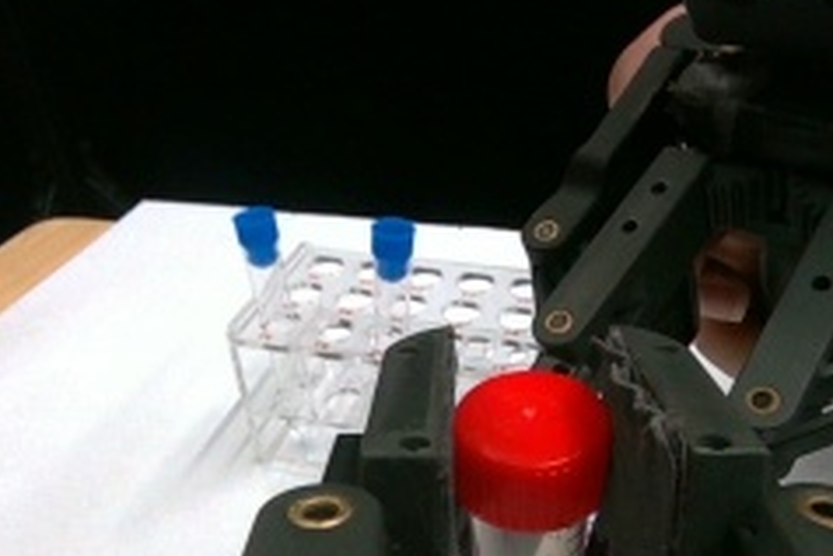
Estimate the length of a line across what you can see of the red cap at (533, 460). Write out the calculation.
Physical span ≈ 1.9 cm
Edges: (533, 372), (533, 529)
Span in the image = 529 - 372 = 157 px
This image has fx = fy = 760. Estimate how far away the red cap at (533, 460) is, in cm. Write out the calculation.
Distance = focal length × physical span / span in the image = 760 × 1.9 / 157 = 9.2 cm
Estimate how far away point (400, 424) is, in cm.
8.0
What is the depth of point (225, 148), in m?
1.214
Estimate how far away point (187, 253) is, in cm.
51.7
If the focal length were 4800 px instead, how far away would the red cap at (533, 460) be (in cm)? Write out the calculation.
Distance = focal length × physical span / span in the image = 4800 × 1.9 / 157 = 58.1 cm
